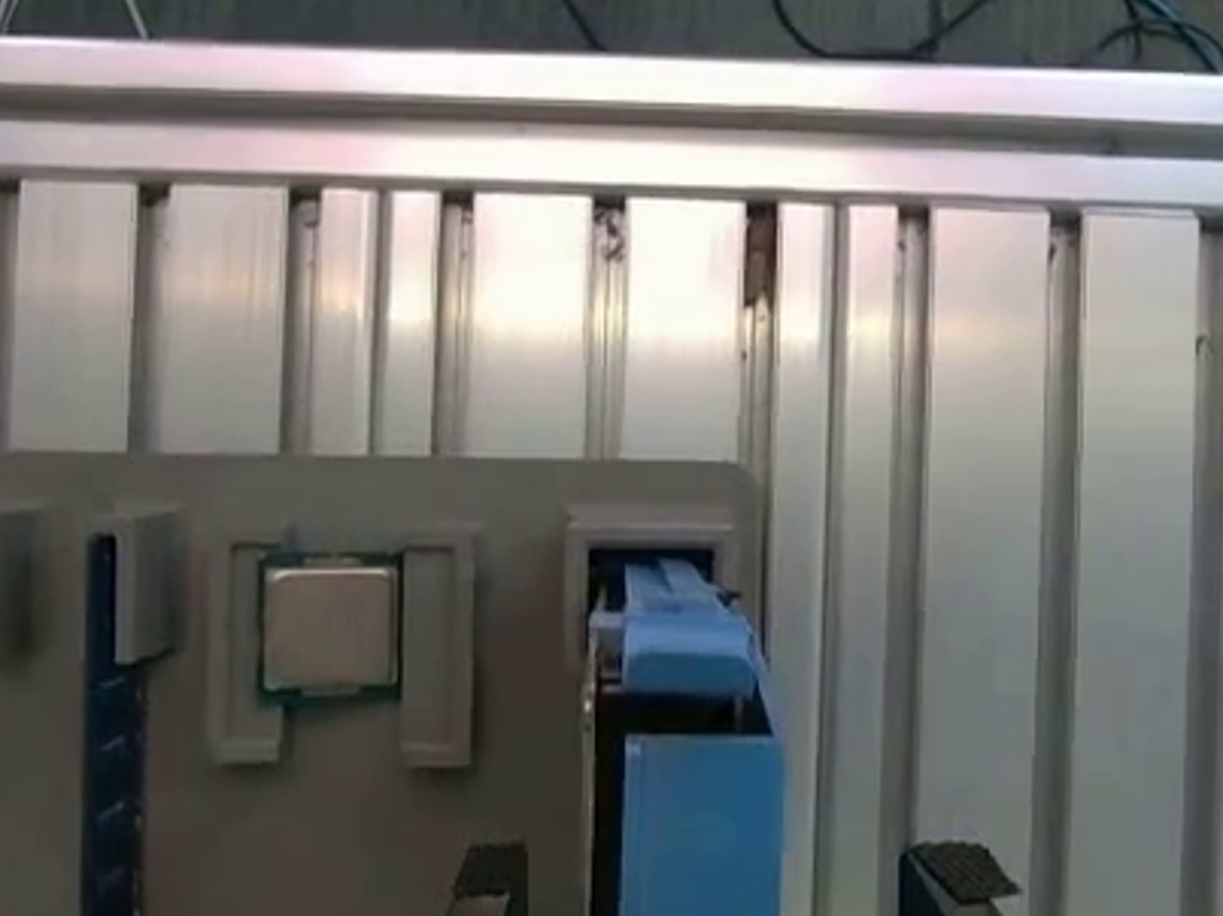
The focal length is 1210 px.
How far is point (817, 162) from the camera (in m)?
0.32
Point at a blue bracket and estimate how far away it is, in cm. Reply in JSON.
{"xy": [699, 793], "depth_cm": 15.4}
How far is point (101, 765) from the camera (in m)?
0.28
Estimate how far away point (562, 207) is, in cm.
31.7
